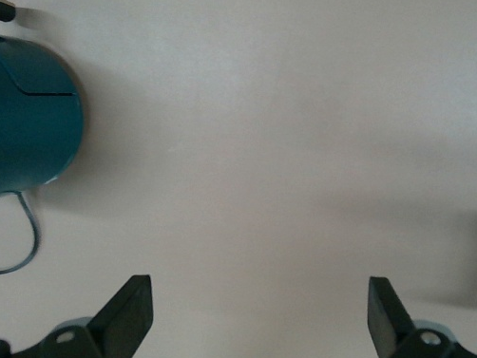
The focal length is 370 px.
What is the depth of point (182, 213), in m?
0.592
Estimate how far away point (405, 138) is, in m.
0.554
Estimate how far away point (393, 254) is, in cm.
58.5
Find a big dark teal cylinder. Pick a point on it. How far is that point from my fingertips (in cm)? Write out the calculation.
Where the fingertips would meet: at (260, 300), depth ≈ 16.4 cm
Big dark teal cylinder: at (29, 119), depth ≈ 45.4 cm
Forward = object depth - fingertip depth = 45.4 - 16.4 = 29.0 cm
Right of the fingertips ≈ -30.4 cm
Down from the fingertips ≈ -11.5 cm
Straight-line distance = √(forward² + right² + down²) = √(29.0² + (-30.4)² + (-11.5)²) = 43.6 cm
